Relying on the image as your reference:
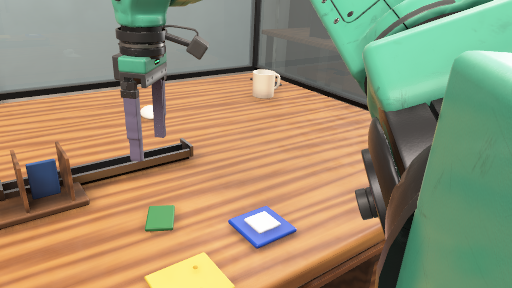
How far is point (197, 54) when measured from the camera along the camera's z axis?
21.05 inches

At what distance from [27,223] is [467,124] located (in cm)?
74.4

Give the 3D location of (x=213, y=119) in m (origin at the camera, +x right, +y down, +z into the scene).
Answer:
(-0.131, -0.075, 1.180)

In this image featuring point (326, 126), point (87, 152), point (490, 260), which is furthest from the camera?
point (326, 126)

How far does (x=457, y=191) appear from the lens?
3.06 inches

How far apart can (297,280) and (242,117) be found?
2.270 ft

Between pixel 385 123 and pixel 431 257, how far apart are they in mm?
92

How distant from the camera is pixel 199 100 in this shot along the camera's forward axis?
4.423 feet

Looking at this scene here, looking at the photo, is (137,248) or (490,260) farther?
(137,248)

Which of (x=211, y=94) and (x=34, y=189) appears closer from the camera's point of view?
(x=34, y=189)

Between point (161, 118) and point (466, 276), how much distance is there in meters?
0.600

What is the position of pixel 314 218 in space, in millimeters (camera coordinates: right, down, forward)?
(110, 140, 719)

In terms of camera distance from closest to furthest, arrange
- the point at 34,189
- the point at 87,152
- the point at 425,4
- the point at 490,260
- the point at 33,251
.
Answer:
the point at 490,260, the point at 425,4, the point at 33,251, the point at 34,189, the point at 87,152

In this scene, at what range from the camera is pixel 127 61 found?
0.515m

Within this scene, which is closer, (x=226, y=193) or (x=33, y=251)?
(x=33, y=251)

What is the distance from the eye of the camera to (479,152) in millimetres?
70

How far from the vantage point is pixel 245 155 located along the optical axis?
95.5 centimetres

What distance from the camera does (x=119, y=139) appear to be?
1007mm

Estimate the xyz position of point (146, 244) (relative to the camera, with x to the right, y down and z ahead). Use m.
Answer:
(-0.179, 0.164, 0.627)

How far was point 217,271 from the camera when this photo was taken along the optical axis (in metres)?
0.571

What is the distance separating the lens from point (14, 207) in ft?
2.225

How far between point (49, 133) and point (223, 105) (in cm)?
53.6

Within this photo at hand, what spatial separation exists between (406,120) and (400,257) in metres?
0.063
